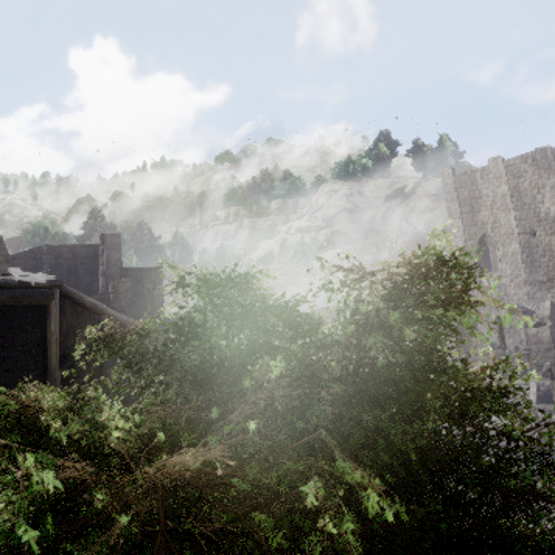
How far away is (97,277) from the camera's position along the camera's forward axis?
41.2 meters

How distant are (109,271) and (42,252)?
726 cm

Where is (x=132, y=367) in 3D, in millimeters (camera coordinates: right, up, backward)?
(-2124, -1249, -7161)

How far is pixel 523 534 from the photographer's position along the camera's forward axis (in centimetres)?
483

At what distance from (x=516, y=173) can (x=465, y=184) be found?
494 centimetres

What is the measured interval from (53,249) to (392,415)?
134 feet

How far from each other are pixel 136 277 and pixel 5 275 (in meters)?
28.9

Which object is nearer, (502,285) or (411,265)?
(411,265)

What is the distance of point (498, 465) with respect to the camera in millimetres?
6389

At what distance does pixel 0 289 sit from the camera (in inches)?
681

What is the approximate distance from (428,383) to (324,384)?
144 cm

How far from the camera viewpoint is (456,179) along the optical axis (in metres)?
57.8

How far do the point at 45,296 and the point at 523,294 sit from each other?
45.0 meters

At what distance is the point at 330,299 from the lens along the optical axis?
537 cm

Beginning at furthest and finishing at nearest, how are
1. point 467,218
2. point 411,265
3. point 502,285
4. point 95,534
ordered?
point 467,218
point 502,285
point 411,265
point 95,534

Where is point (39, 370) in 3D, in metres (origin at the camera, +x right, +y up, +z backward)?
(-9.81, -3.73, -19.80)

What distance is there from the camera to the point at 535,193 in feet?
175

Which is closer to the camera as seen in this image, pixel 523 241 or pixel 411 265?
pixel 411 265

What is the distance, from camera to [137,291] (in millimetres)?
46618

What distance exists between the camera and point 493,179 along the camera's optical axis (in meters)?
55.3

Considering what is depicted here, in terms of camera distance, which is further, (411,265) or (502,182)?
(502,182)

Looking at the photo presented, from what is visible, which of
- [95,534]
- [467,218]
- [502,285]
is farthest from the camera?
[467,218]

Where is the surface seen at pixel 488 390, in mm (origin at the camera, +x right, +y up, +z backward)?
(2284, -1190, -6299)
